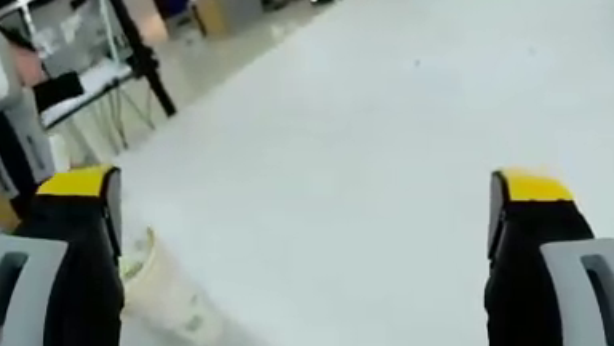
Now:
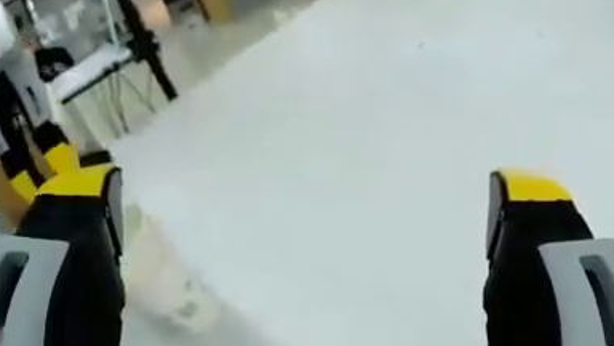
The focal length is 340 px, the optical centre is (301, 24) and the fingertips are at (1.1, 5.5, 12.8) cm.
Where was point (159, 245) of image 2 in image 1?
[164, 262]
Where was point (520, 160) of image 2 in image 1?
[521, 161]
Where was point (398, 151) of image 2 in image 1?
[396, 165]
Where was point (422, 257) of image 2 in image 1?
[421, 268]
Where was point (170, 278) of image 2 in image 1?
[176, 293]
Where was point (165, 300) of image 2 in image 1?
[172, 314]
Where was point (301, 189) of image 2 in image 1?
[301, 205]
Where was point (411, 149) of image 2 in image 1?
[409, 164]
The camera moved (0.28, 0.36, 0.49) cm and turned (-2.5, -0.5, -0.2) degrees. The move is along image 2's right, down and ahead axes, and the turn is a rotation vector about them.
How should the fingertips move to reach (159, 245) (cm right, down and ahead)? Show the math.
Match in image 1: (164, 262)
Lens distortion: too large to triangulate
Depth by eye ≈ 18.7 cm
Right of the camera ≈ -10.1 cm
Down from the camera ≈ 15.6 cm
Offset = (right, down, depth) - fingertips = (-10.1, 15.6, 18.7) - (1.1, 5.5, 12.8) = (-11.2, 10.1, 5.9) cm
Between the fingers? no
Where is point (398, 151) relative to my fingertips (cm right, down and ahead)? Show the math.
Match in image 1: (396, 165)
Lens distortion: too large to triangulate
Depth by eye ≈ 34.0 cm
Right of the camera ≈ 10.5 cm
Down from the camera ≈ 13.7 cm
Offset = (right, down, depth) - fingertips = (10.5, 13.7, 34.0) - (1.1, 5.5, 12.8) = (9.4, 8.2, 21.2) cm
Between the fingers? no
